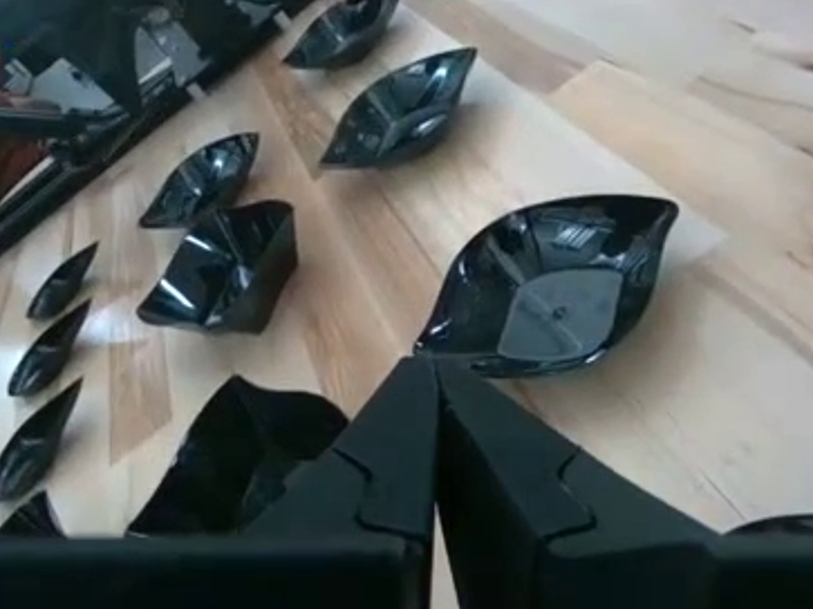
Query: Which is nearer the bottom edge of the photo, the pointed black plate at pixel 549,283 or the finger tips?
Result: The finger tips.
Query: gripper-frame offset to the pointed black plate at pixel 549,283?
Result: Right 2.4 in, down 1.9 in, forward 6.4 in.
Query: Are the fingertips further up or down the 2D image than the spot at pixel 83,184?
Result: Down.
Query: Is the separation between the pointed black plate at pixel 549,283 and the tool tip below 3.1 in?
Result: Nope.
